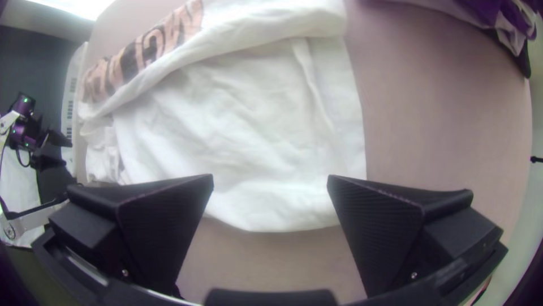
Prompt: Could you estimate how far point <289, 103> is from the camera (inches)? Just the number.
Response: 7.5

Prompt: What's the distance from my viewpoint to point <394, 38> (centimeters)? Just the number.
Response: 15.6

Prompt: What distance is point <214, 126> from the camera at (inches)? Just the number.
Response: 8.5

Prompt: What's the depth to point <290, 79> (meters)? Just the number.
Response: 0.191

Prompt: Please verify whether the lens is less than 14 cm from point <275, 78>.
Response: No

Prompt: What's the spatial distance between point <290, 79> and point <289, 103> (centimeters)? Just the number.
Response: 2.6

